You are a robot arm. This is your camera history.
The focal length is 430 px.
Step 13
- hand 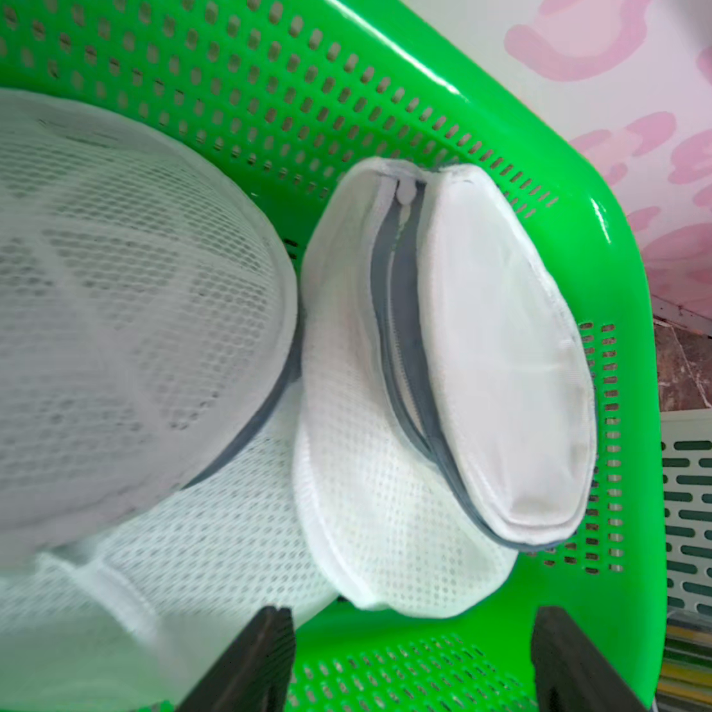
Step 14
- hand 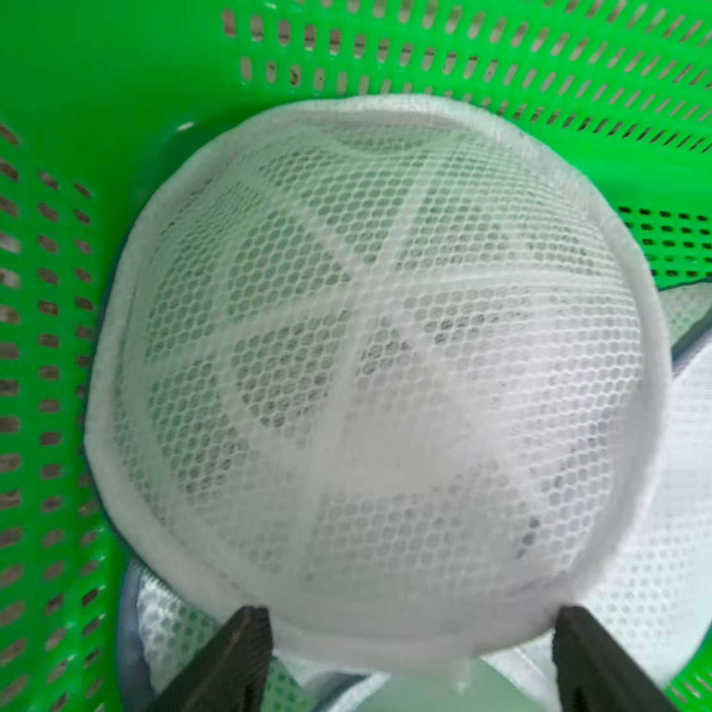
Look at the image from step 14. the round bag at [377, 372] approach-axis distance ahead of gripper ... 2.2 cm
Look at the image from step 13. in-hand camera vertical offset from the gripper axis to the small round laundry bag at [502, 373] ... up 0.9 cm
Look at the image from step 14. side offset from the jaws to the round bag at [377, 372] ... left 0.8 cm
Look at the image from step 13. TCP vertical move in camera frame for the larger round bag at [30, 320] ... up
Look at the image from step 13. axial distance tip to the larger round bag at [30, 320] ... 4.4 cm
